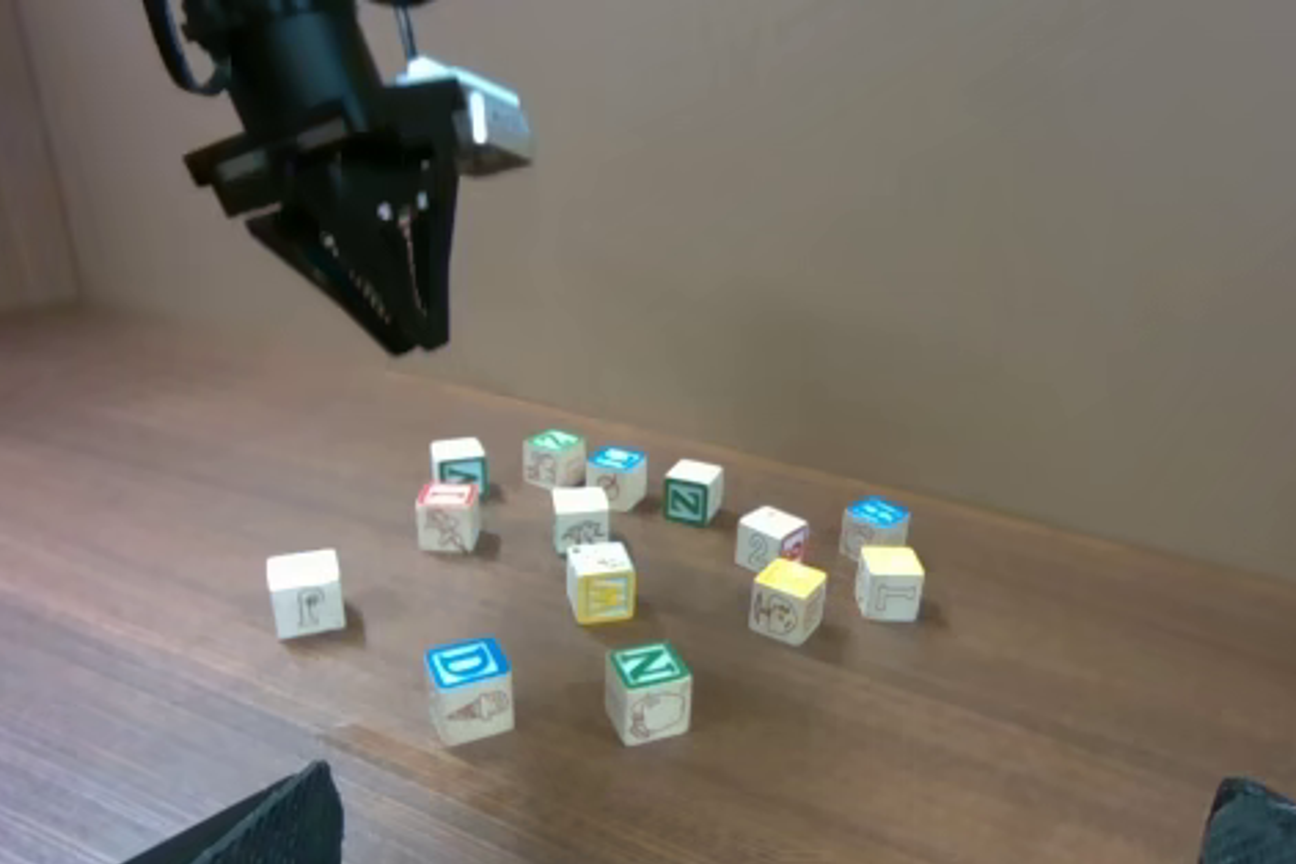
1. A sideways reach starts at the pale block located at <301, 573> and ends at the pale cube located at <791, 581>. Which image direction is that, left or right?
Right
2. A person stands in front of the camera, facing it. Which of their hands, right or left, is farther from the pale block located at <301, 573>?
Left
